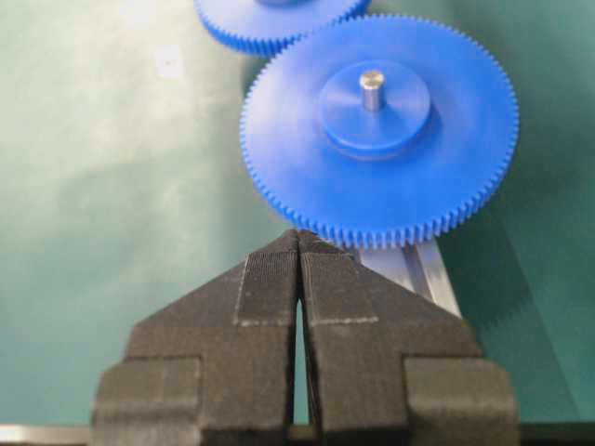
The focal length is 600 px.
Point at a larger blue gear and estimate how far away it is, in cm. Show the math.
Pixel: (389, 177)
Opposite edges: (241, 131), (517, 131)
Span in pixels = 517 - 241 = 276 px
Physical span ≈ 14.4 cm
Distance = focal length × physical span / span in pixels = 600 × 14.4 / 276 = 31.3 cm
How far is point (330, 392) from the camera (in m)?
0.09
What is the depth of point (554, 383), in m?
0.30
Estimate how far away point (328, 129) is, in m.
0.31
